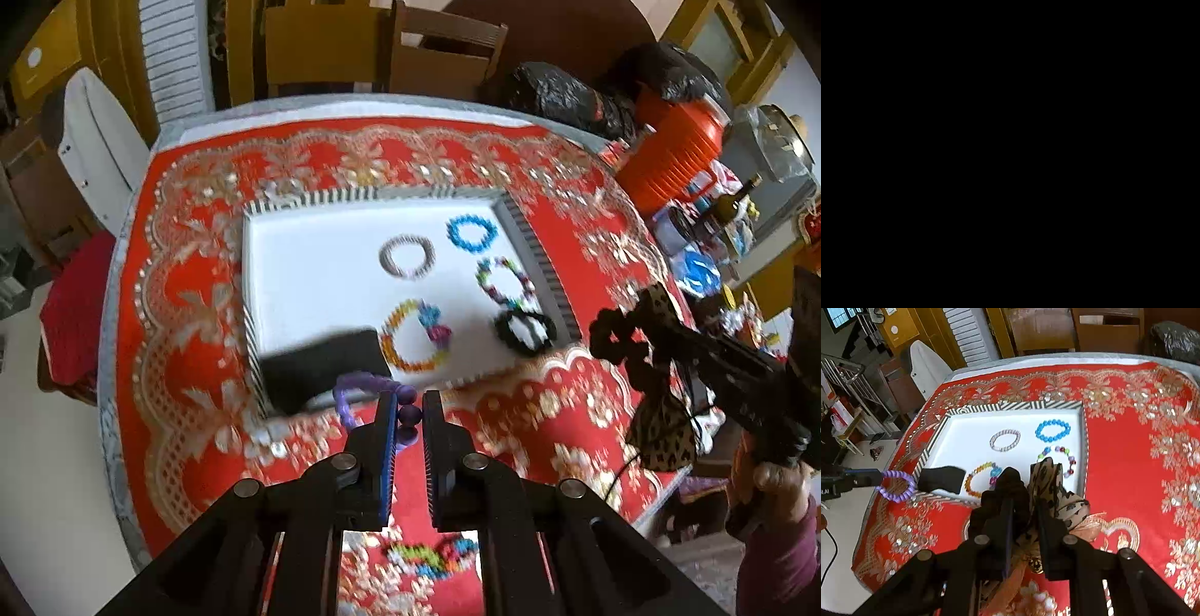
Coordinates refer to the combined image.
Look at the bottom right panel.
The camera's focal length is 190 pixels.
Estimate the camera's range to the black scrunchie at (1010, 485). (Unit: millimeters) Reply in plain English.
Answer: In this image, the depth of the black scrunchie at (1010, 485) is roughly 141 millimeters.
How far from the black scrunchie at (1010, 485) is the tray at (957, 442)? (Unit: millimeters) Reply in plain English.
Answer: A straight line from the tray at (957, 442) to the black scrunchie at (1010, 485) would be 314 millimeters long.
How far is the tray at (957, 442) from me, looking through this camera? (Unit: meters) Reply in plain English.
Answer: The camera sees the tray at (957, 442) at a depth of 0.422 meters.
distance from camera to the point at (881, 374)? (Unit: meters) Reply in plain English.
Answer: In camera coordinates, the point at (881, 374) has a depth of 0.939 meters.
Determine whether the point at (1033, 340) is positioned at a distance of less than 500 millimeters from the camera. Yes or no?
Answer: No.
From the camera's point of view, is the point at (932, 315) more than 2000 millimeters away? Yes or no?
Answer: No.
